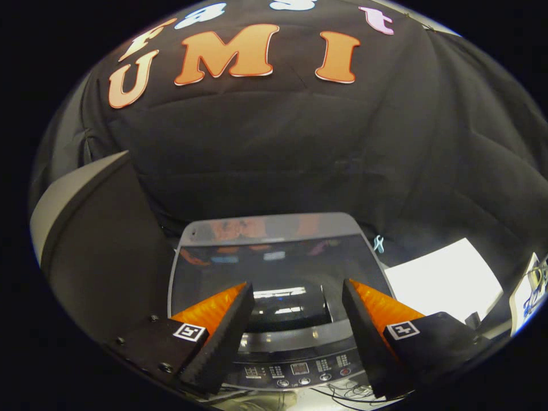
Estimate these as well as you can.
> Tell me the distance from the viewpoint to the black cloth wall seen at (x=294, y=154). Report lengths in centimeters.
~75.8 cm
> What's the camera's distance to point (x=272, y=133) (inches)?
~27.4 in
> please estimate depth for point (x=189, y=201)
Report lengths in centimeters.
~90.6 cm
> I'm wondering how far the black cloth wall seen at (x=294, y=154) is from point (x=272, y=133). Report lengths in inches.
~5.5 in
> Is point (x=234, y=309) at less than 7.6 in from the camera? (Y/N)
Y
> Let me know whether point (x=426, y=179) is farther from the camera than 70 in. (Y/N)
N
